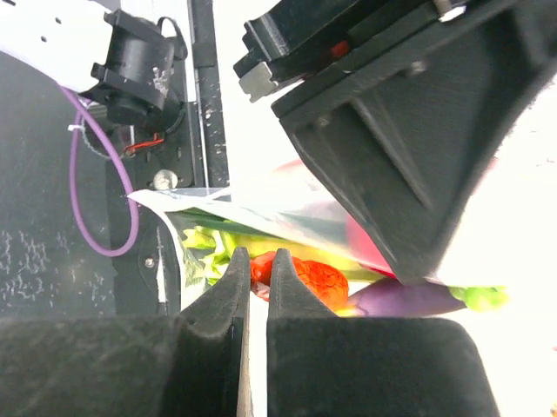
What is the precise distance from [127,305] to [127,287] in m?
0.022

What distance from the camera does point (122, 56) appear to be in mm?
291

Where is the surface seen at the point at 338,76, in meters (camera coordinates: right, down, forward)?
(0.015, -0.036, 0.091)

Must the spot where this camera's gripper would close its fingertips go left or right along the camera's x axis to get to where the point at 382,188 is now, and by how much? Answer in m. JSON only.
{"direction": "right", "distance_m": 0.041}

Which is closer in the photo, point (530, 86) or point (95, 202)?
point (530, 86)

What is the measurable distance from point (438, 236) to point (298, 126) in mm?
64

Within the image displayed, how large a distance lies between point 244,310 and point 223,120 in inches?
15.03

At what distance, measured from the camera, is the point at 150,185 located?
0.421 metres

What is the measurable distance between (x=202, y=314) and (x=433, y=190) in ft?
0.268

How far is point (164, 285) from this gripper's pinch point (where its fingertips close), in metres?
0.303

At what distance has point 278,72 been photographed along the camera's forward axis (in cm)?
8.5

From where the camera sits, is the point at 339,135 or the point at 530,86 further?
the point at 339,135

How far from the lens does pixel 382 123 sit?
0.101 metres

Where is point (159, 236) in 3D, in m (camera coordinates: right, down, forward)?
(-0.148, 0.032, 0.417)

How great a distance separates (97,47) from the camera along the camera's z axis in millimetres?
278

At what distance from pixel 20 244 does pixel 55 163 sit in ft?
0.364

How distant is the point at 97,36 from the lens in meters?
0.277

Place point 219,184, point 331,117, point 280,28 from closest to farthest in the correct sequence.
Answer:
point 280,28
point 331,117
point 219,184

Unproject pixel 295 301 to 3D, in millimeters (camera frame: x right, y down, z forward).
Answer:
(4, 23, 87)

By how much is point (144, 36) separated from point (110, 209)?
8.56 inches

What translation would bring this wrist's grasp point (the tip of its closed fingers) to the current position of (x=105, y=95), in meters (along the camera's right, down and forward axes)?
(-0.153, -0.124, 0.159)

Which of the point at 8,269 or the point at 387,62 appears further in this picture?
the point at 8,269

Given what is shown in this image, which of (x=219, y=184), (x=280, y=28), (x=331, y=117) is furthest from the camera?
(x=219, y=184)

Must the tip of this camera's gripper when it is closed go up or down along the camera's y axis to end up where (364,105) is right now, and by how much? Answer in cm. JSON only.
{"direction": "up", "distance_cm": 4.9}

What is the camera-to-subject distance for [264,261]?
125 millimetres

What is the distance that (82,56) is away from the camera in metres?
0.270

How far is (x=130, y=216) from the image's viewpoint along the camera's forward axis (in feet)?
1.384
